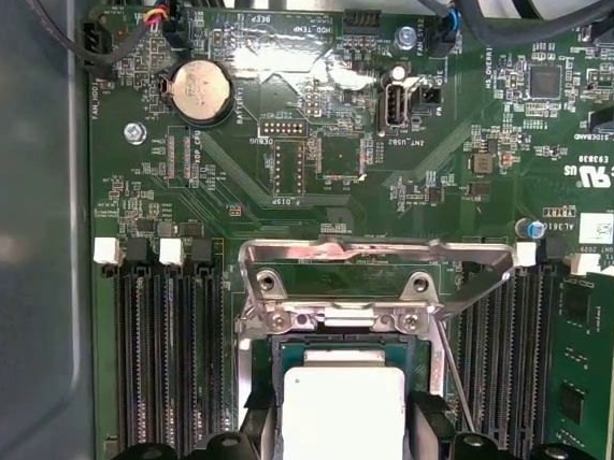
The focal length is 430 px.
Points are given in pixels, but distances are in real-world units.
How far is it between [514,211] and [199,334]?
124mm

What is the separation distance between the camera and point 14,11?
117mm

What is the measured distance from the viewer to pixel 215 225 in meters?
0.154

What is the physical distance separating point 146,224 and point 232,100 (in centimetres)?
5.3

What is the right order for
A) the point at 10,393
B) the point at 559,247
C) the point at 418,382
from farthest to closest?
the point at 418,382 > the point at 559,247 > the point at 10,393

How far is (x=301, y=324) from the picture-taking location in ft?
0.492

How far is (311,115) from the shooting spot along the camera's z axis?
0.503ft

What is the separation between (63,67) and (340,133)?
9.4cm

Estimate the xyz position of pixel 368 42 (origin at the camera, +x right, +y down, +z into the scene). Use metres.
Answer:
(0.022, -0.067, 0.153)

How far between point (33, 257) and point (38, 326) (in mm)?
21

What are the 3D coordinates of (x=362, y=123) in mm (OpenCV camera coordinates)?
(20, -38, 154)

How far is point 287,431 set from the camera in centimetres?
14.2

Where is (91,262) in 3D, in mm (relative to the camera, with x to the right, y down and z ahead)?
(-77, 12, 153)

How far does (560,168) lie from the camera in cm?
15.5

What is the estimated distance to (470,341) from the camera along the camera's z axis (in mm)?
155

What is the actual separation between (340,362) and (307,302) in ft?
0.078

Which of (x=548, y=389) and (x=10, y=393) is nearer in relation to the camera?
(x=10, y=393)

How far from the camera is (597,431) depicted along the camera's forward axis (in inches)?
5.06

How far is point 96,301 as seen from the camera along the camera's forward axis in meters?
0.153

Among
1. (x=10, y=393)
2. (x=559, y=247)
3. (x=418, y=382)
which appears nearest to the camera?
(x=10, y=393)

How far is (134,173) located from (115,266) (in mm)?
34

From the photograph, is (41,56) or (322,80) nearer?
(41,56)

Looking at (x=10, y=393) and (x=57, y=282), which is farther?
(x=57, y=282)
